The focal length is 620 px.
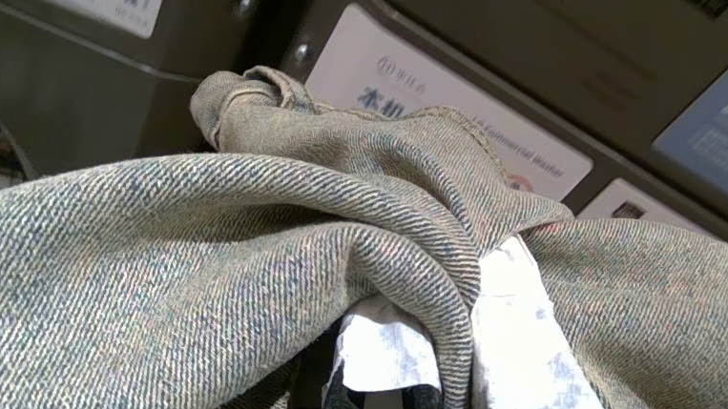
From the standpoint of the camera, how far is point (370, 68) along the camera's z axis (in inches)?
16.11

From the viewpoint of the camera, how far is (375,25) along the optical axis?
1.292 feet

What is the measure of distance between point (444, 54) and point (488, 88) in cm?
3.6

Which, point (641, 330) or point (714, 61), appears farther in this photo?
point (714, 61)

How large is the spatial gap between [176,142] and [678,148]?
0.372 meters

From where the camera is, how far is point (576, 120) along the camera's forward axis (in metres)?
0.401

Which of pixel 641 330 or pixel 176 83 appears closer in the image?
pixel 641 330

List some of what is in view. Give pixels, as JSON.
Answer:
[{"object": "pale denim garment", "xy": [155, 283]}]

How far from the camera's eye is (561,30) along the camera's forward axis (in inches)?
14.50

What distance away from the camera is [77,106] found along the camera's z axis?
0.477 metres

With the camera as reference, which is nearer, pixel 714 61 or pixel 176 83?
pixel 714 61

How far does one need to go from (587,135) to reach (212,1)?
0.867 ft

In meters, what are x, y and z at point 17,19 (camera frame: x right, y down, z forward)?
(-0.231, -0.123, 0.430)

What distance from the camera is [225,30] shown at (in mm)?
450

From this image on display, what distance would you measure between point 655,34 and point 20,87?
43.2 centimetres

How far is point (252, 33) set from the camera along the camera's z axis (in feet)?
1.523

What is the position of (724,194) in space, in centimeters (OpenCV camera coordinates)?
(24.7, -0.7, 41.4)

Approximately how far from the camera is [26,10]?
427mm
